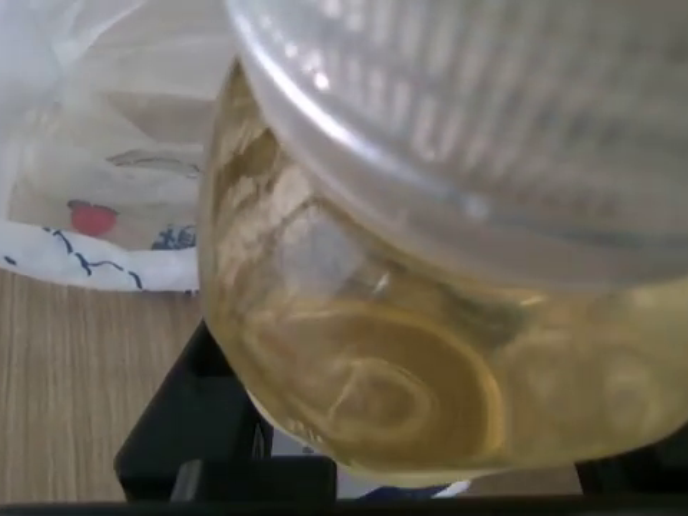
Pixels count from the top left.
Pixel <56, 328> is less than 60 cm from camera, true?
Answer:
yep
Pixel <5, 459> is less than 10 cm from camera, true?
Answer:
nope
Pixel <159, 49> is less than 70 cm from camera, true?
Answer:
yep
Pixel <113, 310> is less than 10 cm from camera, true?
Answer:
nope
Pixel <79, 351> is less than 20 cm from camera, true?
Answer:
nope
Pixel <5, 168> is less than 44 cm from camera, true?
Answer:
yep
